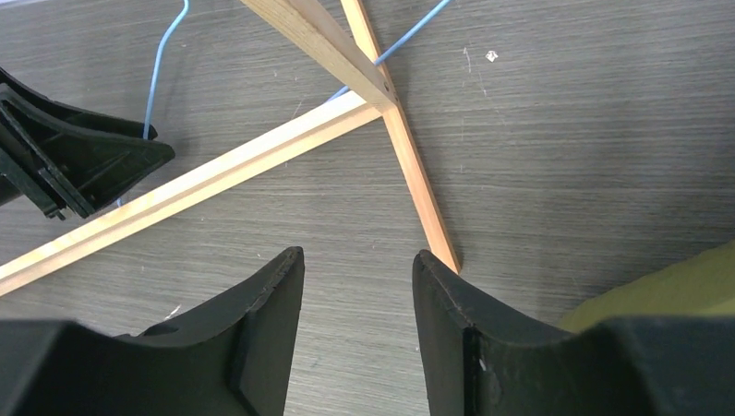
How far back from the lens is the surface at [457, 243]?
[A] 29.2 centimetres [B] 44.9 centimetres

[A]

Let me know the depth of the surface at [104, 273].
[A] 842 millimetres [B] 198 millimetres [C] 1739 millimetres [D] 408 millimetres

[D]

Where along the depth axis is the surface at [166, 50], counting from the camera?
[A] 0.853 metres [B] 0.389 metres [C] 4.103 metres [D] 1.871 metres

[B]

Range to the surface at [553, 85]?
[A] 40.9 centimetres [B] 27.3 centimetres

[B]

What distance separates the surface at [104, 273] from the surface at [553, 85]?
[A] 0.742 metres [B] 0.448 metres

[B]

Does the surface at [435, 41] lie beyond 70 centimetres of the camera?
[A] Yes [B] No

[B]

